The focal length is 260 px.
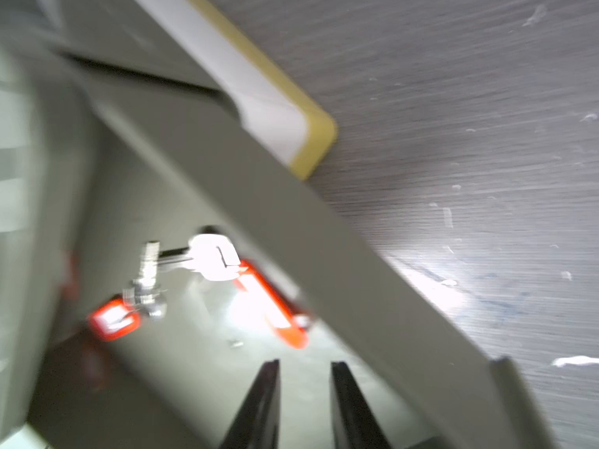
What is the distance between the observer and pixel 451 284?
0.230 meters

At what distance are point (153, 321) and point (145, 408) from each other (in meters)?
0.061

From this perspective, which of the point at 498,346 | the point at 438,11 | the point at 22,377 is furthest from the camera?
the point at 498,346

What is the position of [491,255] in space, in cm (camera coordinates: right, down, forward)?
(15.9, 2.4, 21.1)

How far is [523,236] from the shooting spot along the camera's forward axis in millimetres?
198

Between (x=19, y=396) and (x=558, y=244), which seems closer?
(x=19, y=396)

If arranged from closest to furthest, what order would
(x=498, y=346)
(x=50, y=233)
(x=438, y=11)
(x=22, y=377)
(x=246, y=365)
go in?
1. (x=50, y=233)
2. (x=22, y=377)
3. (x=246, y=365)
4. (x=438, y=11)
5. (x=498, y=346)

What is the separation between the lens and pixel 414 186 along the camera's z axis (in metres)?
0.222

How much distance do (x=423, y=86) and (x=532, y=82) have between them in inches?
2.74

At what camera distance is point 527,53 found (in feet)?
0.558

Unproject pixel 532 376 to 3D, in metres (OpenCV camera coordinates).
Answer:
(0.205, 0.124, 0.222)

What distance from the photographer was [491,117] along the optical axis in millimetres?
187

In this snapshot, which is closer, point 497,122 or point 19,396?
point 19,396

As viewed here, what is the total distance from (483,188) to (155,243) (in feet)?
0.764

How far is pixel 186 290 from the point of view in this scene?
0.505 feet

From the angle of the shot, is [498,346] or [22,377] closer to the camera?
[22,377]

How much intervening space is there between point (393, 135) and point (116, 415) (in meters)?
0.272

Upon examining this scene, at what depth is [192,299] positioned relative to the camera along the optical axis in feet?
0.509

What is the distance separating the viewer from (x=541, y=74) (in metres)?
0.170

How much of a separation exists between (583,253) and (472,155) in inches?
4.07

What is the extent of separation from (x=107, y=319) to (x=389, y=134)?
0.245 metres

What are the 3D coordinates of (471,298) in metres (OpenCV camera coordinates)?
(0.153, 0.061, 0.226)

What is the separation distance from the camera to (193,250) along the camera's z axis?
0.140m
